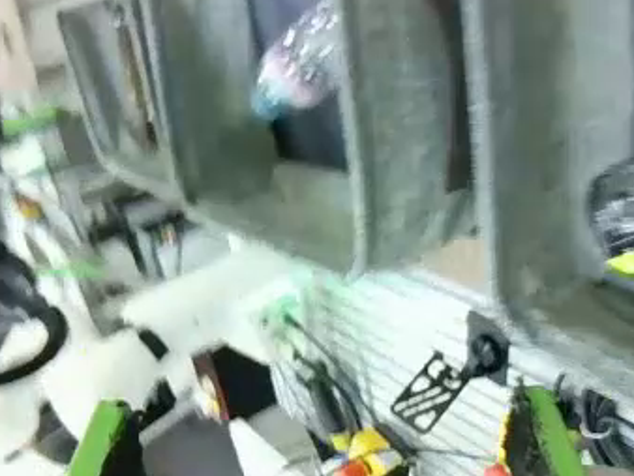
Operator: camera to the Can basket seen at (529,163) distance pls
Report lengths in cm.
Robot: 33.0
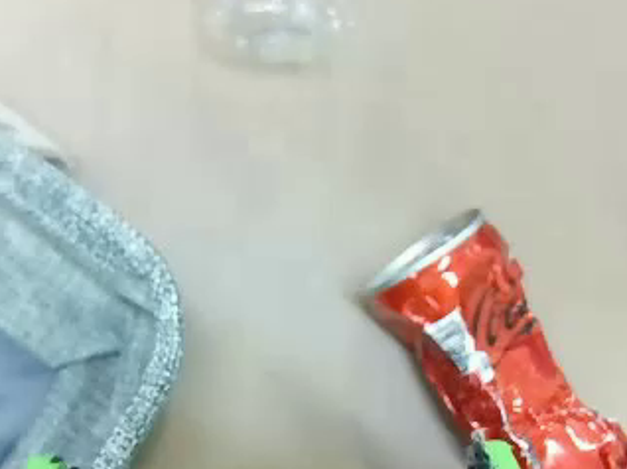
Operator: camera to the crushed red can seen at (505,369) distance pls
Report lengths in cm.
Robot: 23.9
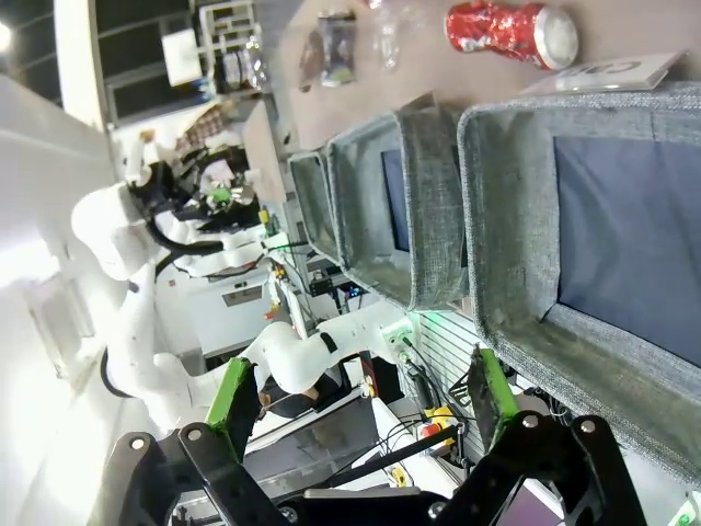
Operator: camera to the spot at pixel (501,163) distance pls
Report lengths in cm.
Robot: 33.1
